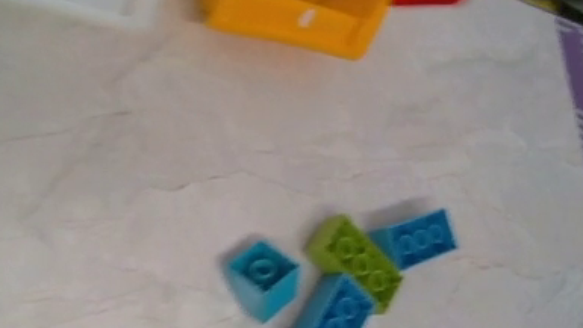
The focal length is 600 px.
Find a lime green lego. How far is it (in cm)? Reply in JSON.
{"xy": [336, 247], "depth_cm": 37.7}
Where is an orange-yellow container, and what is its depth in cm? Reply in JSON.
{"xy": [333, 15], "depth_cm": 38.0}
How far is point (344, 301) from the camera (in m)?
0.371
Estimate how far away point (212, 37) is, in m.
0.386
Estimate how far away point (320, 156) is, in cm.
41.1
